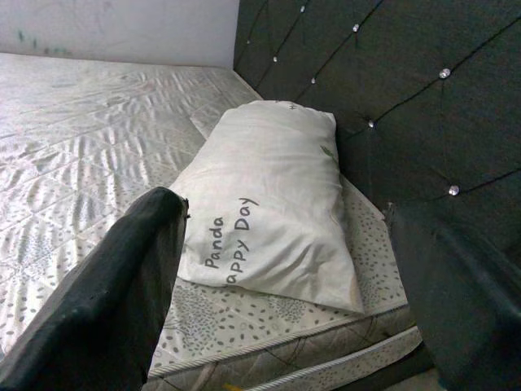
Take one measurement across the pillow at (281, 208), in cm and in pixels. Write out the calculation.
Real size ≈ 27.3 cm
Edges: (191, 216), (342, 203)
Apparent size = √((342 − 191)² + (216 − 203)²) = 152 px
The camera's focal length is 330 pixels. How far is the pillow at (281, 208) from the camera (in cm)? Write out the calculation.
Depth = focal length × real size / apparent size = 330 × 27.3 / 152 = 59.3 cm
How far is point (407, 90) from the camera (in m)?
0.713
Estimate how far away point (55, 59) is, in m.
1.290
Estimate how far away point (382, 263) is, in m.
0.666
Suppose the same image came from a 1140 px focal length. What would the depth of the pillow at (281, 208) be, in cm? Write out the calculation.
Depth = focal length × real size / apparent size = 1140 × 27.3 / 152 = 204.8 cm
